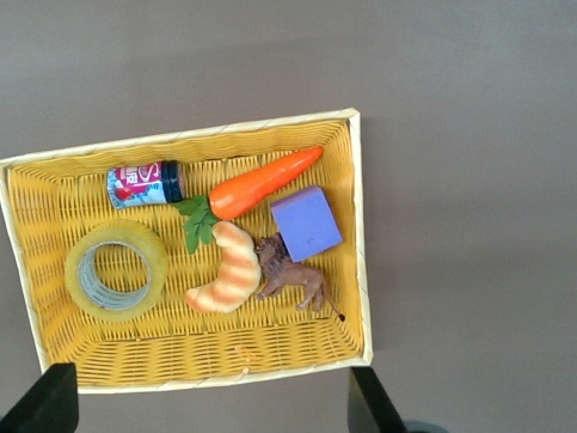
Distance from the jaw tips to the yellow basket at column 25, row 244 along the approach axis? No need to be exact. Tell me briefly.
36 cm from the fingertips.
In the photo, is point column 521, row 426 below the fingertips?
Yes.
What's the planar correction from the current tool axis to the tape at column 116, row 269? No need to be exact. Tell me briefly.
It's 15 cm left and 6 cm down.
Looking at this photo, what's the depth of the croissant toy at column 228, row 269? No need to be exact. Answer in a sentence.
The camera is 54 cm from the croissant toy at column 228, row 269.
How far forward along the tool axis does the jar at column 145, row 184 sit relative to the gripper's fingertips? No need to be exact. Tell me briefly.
35 cm ahead.
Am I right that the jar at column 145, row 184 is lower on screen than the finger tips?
No.
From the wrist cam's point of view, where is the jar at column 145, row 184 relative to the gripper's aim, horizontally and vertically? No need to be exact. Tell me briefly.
10 cm left and 5 cm up, roughly.
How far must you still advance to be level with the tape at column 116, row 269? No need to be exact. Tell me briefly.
About 41 cm.
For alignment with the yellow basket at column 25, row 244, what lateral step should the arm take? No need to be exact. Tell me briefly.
24 cm left, approximately.
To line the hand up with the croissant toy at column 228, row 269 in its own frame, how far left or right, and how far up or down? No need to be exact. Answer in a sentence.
It's 1 cm left and 6 cm down in the gripper's frame.
